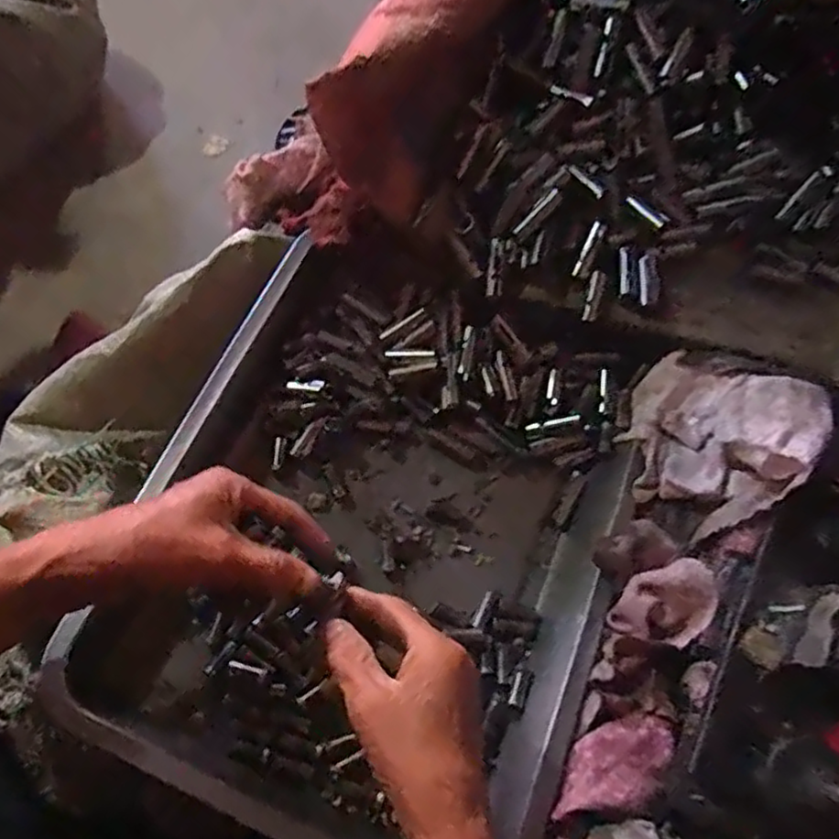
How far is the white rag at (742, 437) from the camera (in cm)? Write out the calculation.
Opposite edges: (627, 438), (831, 438)
True size: about 12.6 cm
Apparent size = 831 - 627 = 204 px
Focal length: about 670 px
Distance = focal length * true size / apparent size = 670 * 12.6 / 204 = 41.4 cm
